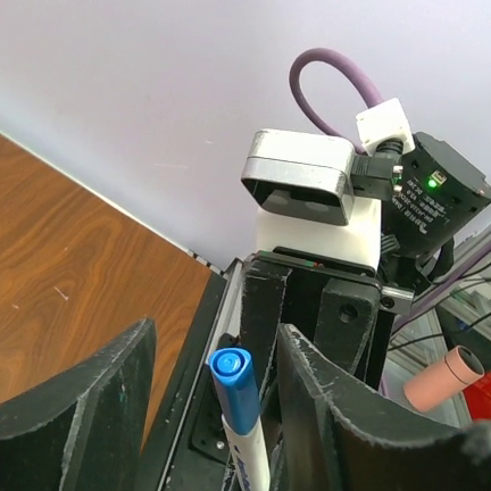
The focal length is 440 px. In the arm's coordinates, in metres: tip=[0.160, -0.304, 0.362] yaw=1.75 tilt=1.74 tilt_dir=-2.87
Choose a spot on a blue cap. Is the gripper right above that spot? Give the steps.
Blue cap: pixel (233, 373)
Going straight down, the gripper lands: below the picture
Offset right in the picture ~ 0.001 m
Offset up in the picture ~ -0.025 m (measured parallel to the ground, though from here the point appears above the landing spot)
Picture right, in the arm's axes = (cos(yaw), sin(yaw)) = (cos(1.75), sin(1.75)) = (-0.178, 0.984)
Picture up, in the arm's axes = (-sin(yaw), cos(yaw)) = (-0.984, -0.178)
Move = offset right * picture right + offset up * picture up = 0.001 * (-0.178, 0.984) + (-0.025) * (-0.984, -0.178) = (0.024, 0.005) m
Target = tip + move = (0.160, -0.304) + (0.024, 0.005) = (0.184, -0.299) m
Distance to move = sqrt(0.024**2 + 0.005**2) = 0.025 m
Lined up (within 0.02 m)? 0.025 >= 0.02, so no
